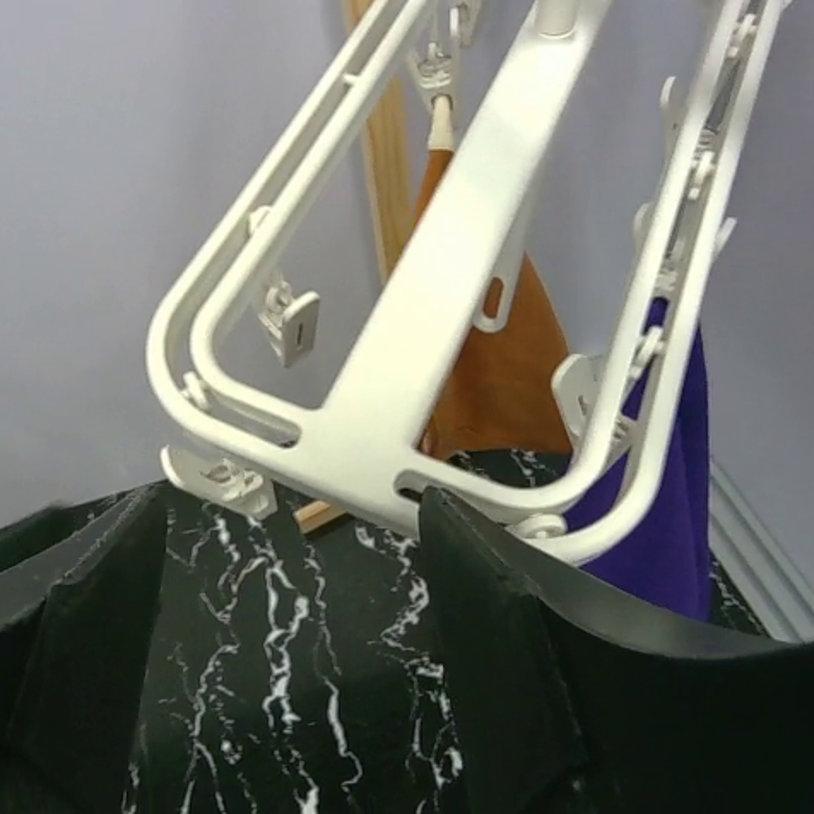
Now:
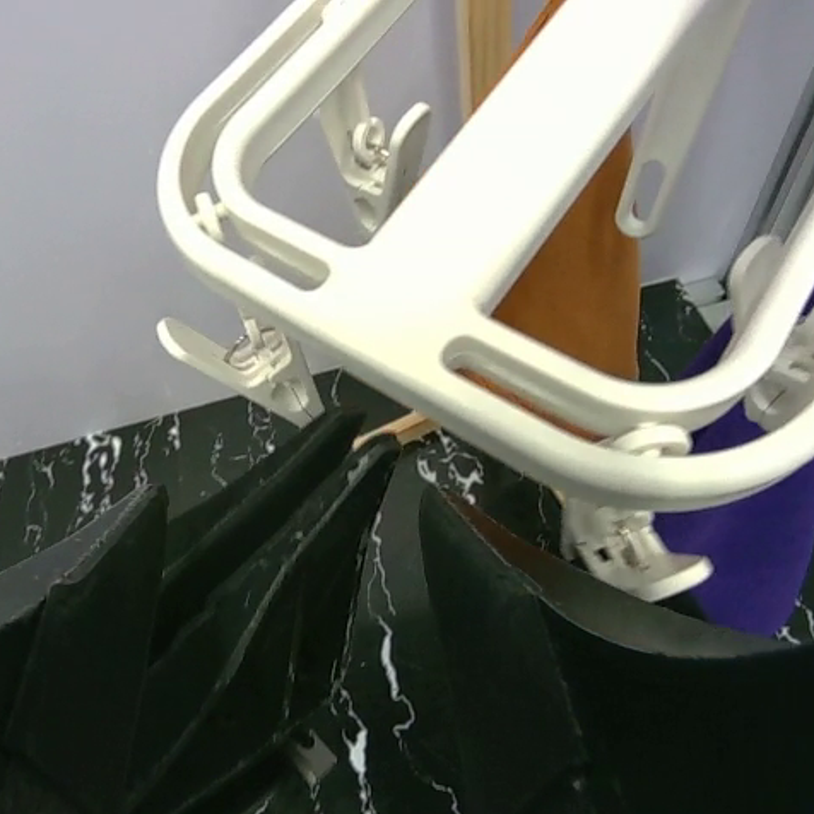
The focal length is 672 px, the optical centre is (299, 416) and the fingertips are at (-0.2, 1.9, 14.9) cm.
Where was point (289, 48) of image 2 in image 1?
[231, 255]
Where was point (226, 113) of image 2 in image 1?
[194, 306]
